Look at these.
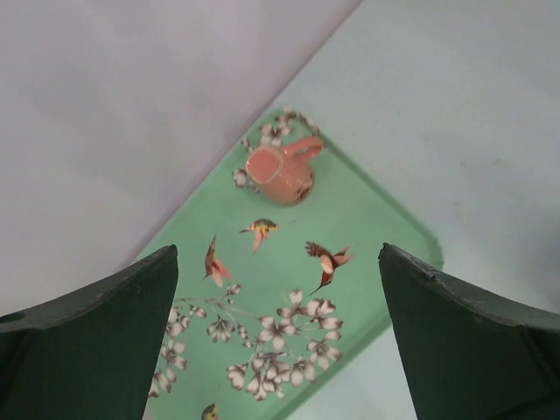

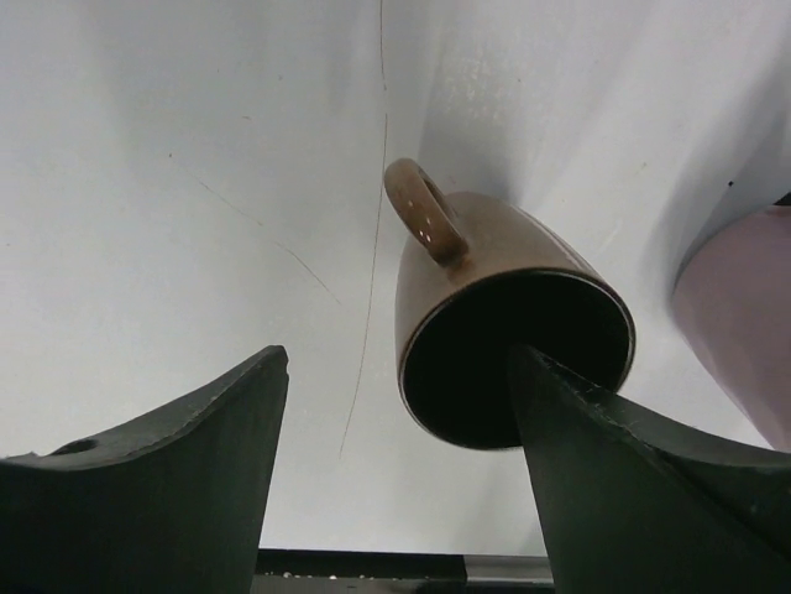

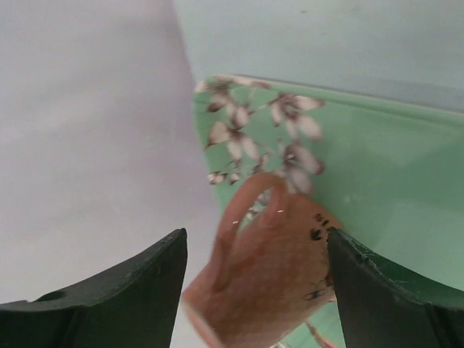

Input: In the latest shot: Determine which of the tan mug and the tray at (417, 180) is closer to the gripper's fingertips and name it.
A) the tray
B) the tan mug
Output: B
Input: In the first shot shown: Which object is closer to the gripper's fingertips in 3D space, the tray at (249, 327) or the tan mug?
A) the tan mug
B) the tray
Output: A
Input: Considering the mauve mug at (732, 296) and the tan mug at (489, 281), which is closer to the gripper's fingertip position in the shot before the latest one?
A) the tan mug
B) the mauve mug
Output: A
